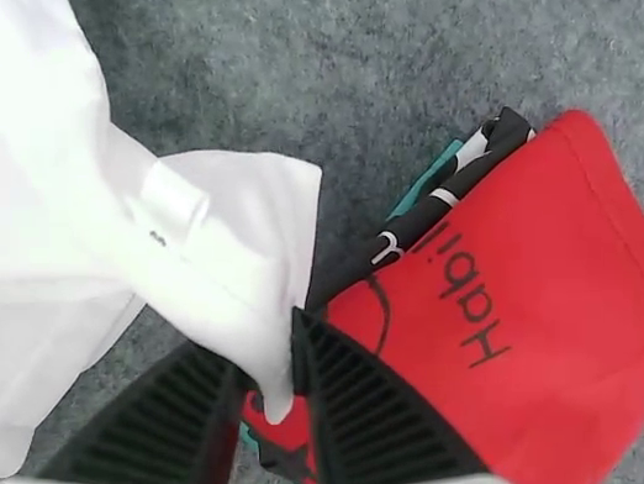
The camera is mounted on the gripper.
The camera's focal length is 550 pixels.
### Identify the one closer to the camera: the surface at (412, 183) or the folded red shirt at (527, 277).
the folded red shirt at (527, 277)

### Give me the direct distance from the surface at (520, 429) to the folded red shirt at (527, 277). [cm]
6.4 centimetres

### Is the surface at (490, 400) less than 40 centimetres away from where the picture was taken?
yes

